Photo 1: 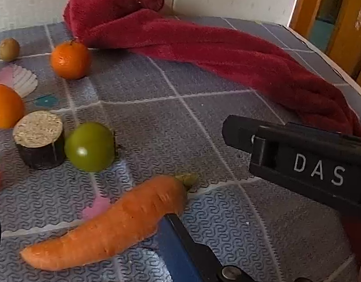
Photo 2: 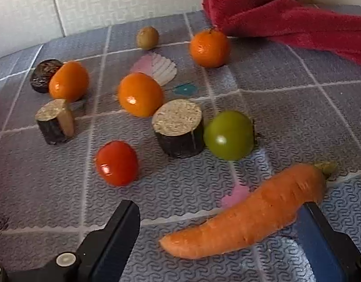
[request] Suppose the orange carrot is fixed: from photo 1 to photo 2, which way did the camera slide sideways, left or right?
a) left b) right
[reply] a) left
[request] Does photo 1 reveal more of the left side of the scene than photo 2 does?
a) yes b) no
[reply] b) no
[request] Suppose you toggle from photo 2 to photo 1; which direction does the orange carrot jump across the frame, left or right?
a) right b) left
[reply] b) left
